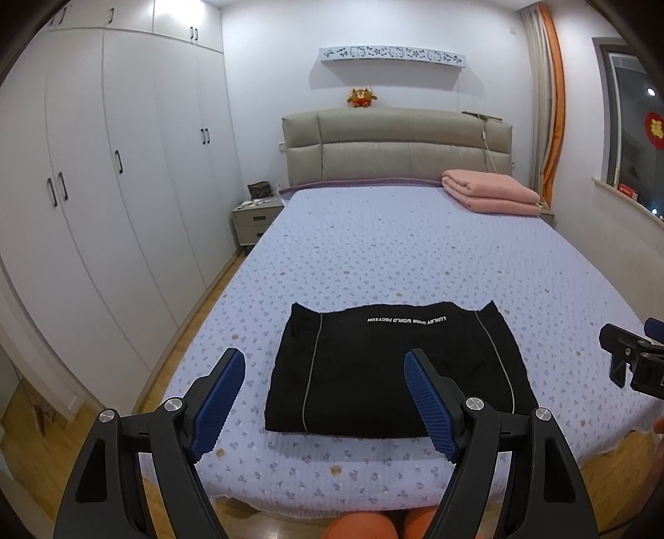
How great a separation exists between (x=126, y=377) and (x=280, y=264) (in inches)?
38.05

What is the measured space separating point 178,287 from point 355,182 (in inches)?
51.29

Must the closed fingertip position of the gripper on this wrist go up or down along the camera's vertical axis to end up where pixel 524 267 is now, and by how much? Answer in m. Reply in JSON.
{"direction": "up", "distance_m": 0.090}

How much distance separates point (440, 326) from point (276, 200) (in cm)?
163.1

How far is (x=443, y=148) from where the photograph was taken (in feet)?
4.76

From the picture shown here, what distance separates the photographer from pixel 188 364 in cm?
51.6

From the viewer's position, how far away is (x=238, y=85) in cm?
156.5

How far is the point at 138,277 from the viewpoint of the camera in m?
1.03

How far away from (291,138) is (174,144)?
794mm

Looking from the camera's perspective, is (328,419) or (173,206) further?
(173,206)

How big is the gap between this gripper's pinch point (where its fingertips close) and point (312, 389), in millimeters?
312

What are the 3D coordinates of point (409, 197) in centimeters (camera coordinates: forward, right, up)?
(137.6, 47.2, 49.7)

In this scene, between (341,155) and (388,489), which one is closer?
(388,489)

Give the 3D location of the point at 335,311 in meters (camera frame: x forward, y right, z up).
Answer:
(0.640, 0.019, -0.071)

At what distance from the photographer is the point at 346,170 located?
161.2 cm

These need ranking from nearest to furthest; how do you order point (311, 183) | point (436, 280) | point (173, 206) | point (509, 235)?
1. point (436, 280)
2. point (509, 235)
3. point (173, 206)
4. point (311, 183)

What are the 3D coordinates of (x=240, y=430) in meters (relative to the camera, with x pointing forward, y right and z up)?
(0.392, -0.159, -0.270)

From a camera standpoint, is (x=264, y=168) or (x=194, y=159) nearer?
(x=194, y=159)

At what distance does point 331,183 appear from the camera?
164.1 cm

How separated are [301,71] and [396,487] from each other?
90.22 inches

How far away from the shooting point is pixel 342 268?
0.81m

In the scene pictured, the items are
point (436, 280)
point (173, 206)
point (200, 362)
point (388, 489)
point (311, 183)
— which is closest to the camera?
point (388, 489)

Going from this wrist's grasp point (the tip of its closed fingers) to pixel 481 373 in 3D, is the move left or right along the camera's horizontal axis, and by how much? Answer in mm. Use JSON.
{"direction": "right", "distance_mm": 309}

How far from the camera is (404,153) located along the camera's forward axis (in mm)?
1511

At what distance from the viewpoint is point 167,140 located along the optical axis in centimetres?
109.8

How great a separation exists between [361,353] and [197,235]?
1437mm

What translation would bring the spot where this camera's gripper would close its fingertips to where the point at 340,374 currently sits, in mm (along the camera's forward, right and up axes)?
(304, 22, -129)
